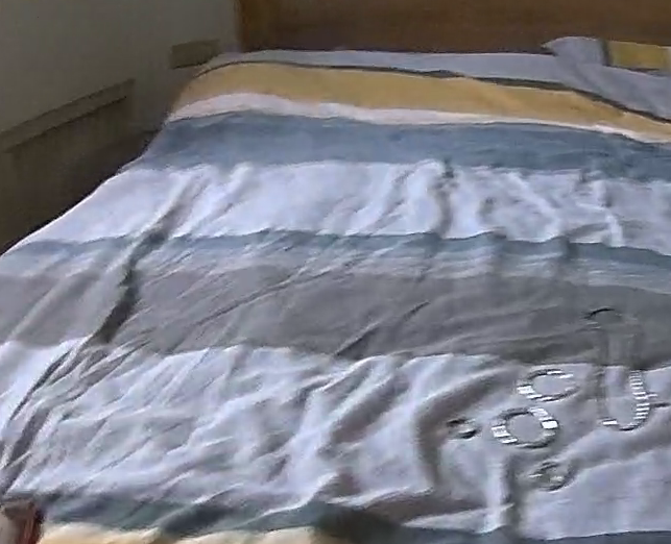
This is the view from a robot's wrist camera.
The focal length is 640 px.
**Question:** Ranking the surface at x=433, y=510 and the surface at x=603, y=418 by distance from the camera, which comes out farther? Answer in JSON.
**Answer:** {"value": "surface at x=603, y=418"}

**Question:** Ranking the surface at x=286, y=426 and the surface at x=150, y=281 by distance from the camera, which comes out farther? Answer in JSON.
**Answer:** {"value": "surface at x=150, y=281"}

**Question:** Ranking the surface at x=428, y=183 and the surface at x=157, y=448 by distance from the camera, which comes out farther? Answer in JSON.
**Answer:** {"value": "surface at x=428, y=183"}

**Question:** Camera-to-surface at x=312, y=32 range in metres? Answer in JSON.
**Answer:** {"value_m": 1.907}

